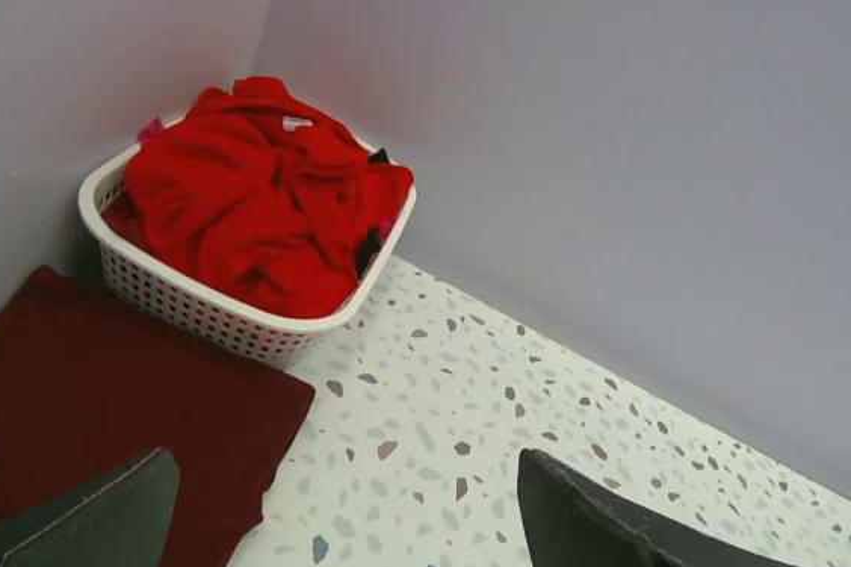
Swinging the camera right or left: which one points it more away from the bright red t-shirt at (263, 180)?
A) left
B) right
B)
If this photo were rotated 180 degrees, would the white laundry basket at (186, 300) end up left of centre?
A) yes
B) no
B)
